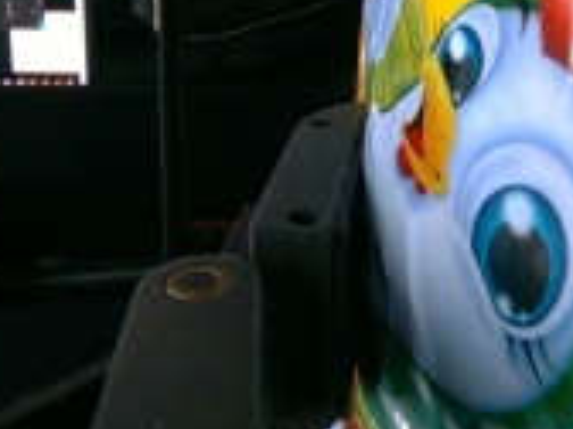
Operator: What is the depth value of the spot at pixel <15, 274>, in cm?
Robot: 193.5 centimetres
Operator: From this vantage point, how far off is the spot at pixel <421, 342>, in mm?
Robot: 83 millimetres
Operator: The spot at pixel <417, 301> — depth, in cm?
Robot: 8.2 centimetres
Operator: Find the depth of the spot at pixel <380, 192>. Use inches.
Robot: 3.6 inches
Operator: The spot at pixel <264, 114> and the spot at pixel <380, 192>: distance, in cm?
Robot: 177.3 centimetres
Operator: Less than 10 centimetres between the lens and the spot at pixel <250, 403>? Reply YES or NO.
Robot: YES
